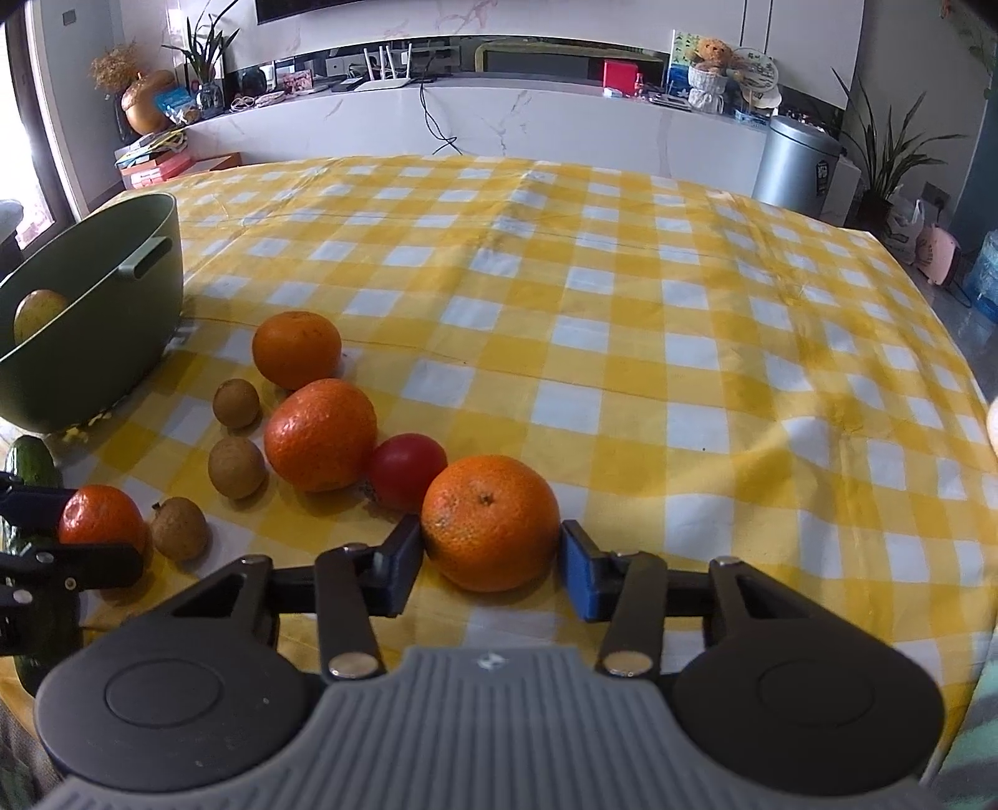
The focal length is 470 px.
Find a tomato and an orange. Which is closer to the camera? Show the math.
Tomato: pixel (406, 462), depth ~ 16.9 cm
Orange: pixel (490, 518), depth ~ 12.8 cm
Depths: 12.8 < 16.9
Answer: orange
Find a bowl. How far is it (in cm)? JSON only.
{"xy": [109, 324], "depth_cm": 17.5}
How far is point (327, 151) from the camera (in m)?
1.529
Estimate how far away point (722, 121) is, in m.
1.168
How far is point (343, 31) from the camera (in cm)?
132.7
